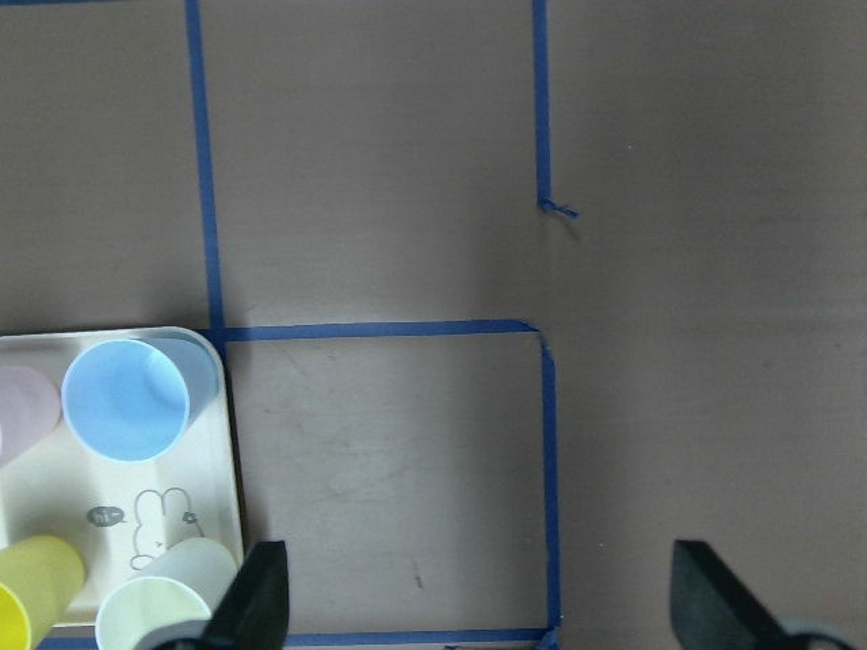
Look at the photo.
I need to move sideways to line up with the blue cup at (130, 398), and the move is 22.7 centimetres left.
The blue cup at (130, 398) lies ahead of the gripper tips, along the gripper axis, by 27.7 centimetres.
